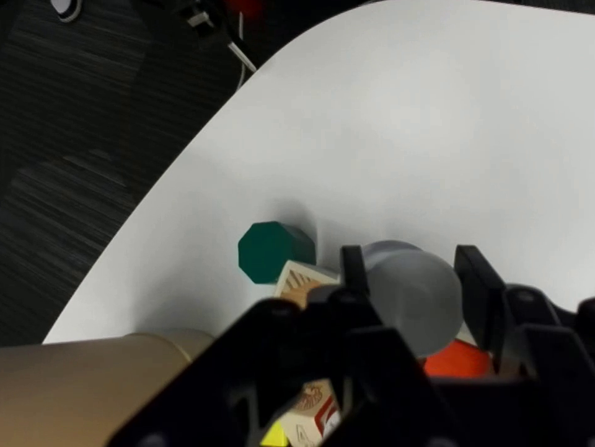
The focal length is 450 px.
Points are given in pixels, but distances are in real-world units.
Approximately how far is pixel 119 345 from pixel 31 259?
1.372 meters

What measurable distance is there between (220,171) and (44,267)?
1.282 meters

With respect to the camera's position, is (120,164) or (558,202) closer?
(558,202)

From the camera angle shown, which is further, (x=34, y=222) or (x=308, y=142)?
(x=34, y=222)

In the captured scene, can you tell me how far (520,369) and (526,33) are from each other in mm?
251

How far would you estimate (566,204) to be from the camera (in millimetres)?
254

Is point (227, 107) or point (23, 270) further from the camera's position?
point (23, 270)

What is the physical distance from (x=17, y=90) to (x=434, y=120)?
1680 mm

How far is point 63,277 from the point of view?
4.489 ft

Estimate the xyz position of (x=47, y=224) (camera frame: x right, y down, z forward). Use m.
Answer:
(-0.755, 0.003, 1.427)

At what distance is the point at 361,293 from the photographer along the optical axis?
128 mm

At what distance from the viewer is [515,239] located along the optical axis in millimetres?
261

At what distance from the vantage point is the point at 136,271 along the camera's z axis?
35.1 cm

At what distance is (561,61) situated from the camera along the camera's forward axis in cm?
26.7

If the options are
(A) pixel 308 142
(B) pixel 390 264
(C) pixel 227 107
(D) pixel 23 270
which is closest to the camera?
(B) pixel 390 264

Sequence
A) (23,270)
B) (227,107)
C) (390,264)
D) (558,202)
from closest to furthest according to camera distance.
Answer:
1. (390,264)
2. (558,202)
3. (227,107)
4. (23,270)

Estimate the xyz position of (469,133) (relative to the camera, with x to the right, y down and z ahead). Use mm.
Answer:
(108, -57, 280)

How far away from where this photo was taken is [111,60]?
4.711 ft

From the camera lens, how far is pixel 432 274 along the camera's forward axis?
0.544 feet

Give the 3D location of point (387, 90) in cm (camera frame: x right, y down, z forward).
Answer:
(6.1, -8.9, 30.4)

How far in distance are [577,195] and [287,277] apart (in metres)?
0.172

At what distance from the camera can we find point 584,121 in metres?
0.257

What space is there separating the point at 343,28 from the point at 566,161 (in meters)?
0.173
